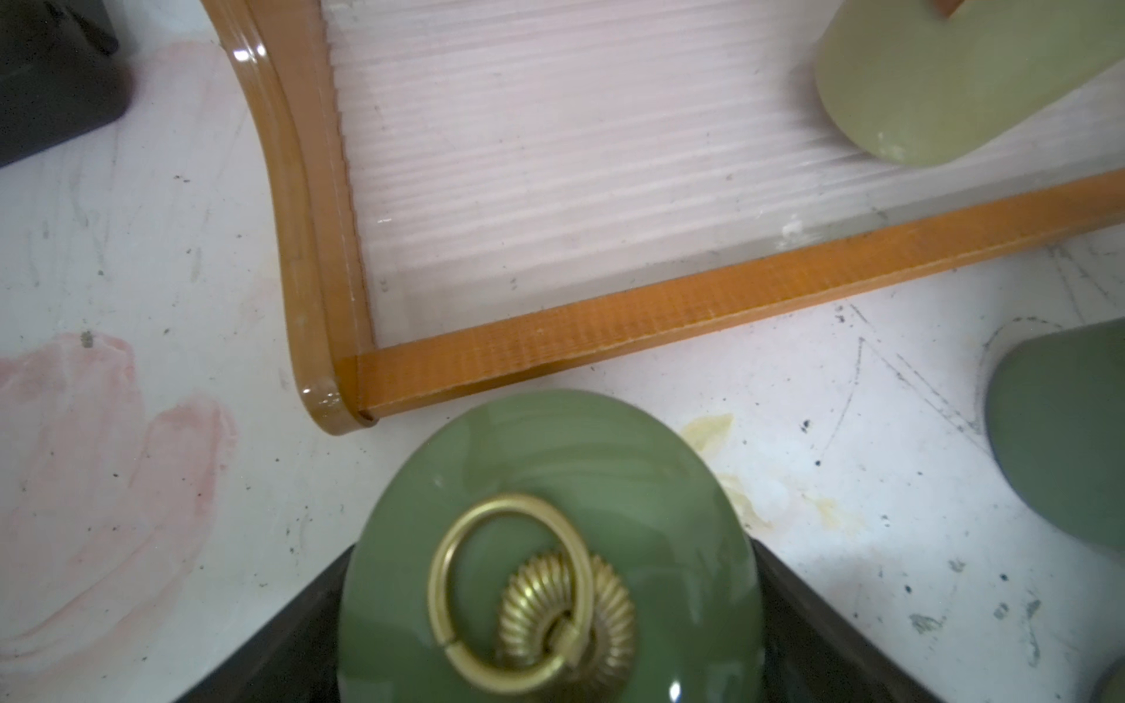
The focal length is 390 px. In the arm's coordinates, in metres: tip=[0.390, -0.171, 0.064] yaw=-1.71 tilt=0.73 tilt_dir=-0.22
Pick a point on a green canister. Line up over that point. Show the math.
Green canister: at (549, 516)
Where the gripper would land: (555, 564)
Offset right in the image ≈ -0.003 m
Offset up in the image ≈ 0.016 m
Image right, in the arm's axes = (cos(yaw), sin(yaw)) = (cos(-1.71), sin(-1.71)) = (-0.139, -0.990)
Image up, in the arm's axes = (-sin(yaw), cos(yaw)) = (0.990, -0.139)
Move = offset right × image right + offset up × image up = -0.003 × (-0.139, -0.990) + 0.016 × (0.990, -0.139) = (0.016, 0.001) m
New position = tip + move = (0.390, -0.171) + (0.016, 0.001) = (0.406, -0.170) m
Distance to move = √(0.016² + 0.001²) = 0.016 m
Lined up before the move (within 0.02 m)? 0.016 < 0.02, so yes
